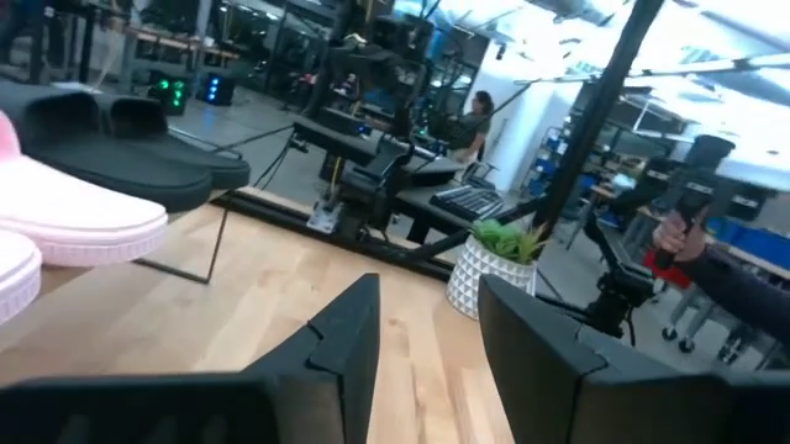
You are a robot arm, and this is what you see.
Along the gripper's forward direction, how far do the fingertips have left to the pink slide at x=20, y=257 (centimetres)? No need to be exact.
I'd say 6 centimetres.
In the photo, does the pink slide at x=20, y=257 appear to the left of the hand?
Yes.
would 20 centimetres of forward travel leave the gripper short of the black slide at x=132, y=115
Yes.
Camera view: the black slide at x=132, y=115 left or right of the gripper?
Should be left.
